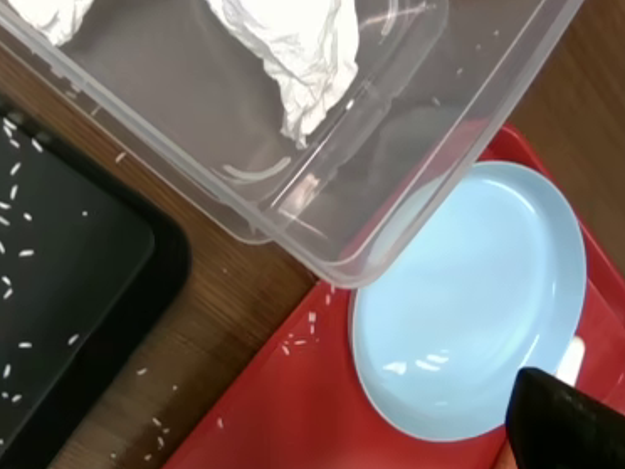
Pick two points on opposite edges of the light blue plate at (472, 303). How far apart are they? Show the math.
Actual span ~ 18.4 cm
Edge pixels: (380, 412), (569, 209)
Span in the image = sqrt((569 - 380)**2 + (412 - 209)**2) = 277 px
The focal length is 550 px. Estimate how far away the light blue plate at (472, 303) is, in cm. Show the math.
Depth = focal length * actual span / span in the image = 550 * 18.4 / 277 = 36.5 cm
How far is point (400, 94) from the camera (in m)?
0.312
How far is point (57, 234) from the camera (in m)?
0.270
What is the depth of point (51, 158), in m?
0.264
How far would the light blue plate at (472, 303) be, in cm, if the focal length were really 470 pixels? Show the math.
Depth = focal length * actual span / span in the image = 470 * 18.4 / 277 = 31.2 cm
